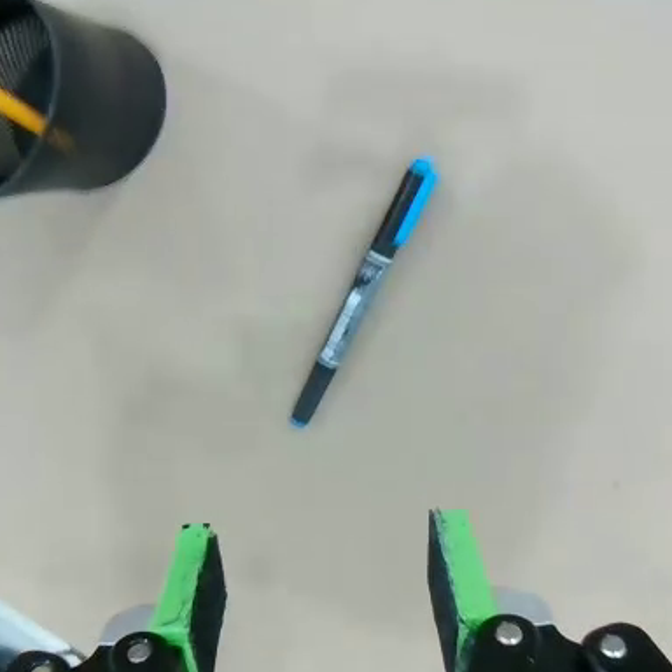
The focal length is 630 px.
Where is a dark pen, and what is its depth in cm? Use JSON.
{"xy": [417, 182], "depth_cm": 24.6}
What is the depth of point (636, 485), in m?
0.294
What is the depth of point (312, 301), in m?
0.278
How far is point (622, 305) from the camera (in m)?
0.262
